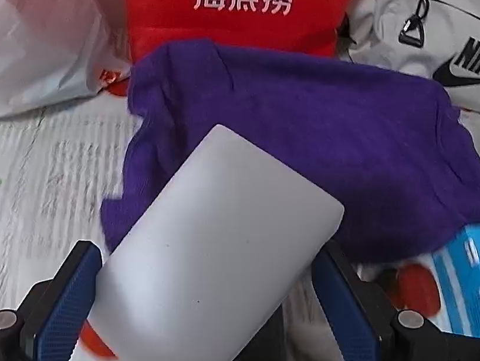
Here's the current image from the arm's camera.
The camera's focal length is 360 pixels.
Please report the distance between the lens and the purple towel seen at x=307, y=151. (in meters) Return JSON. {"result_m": 0.321}
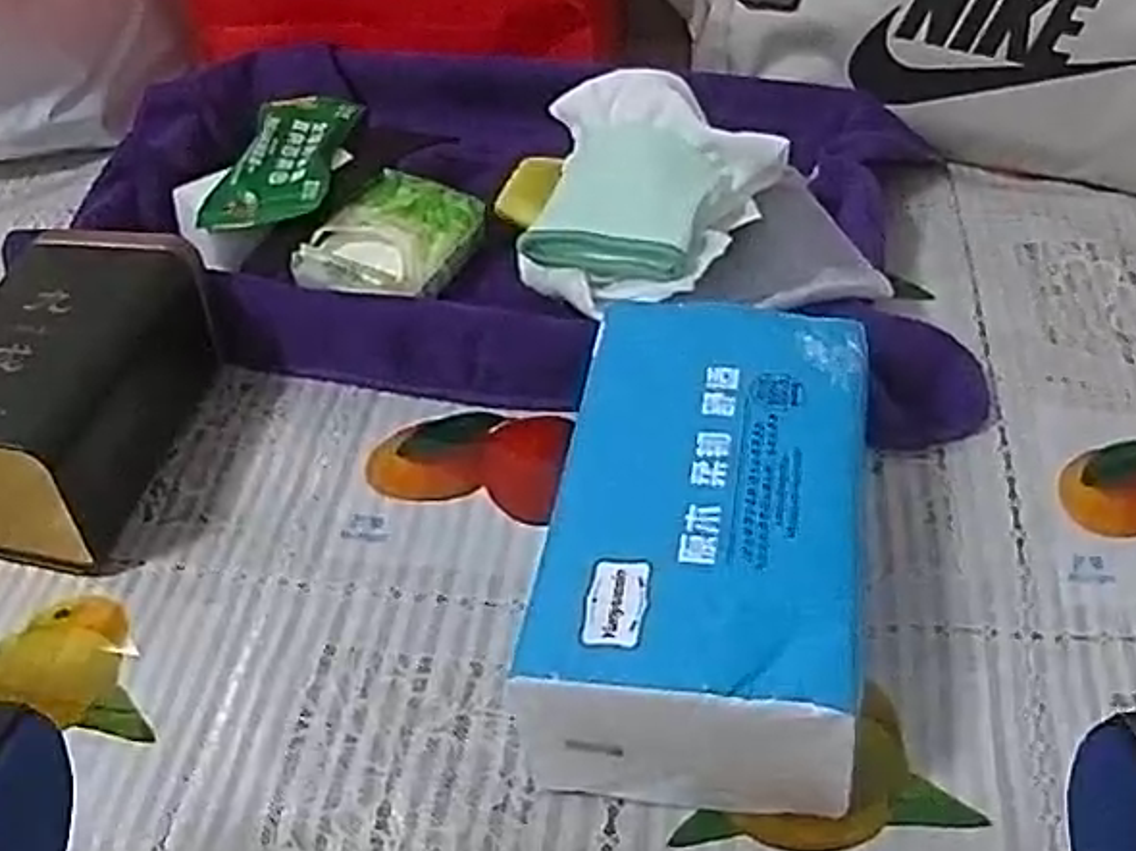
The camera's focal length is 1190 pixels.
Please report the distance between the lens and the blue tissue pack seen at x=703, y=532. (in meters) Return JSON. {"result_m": 0.313}
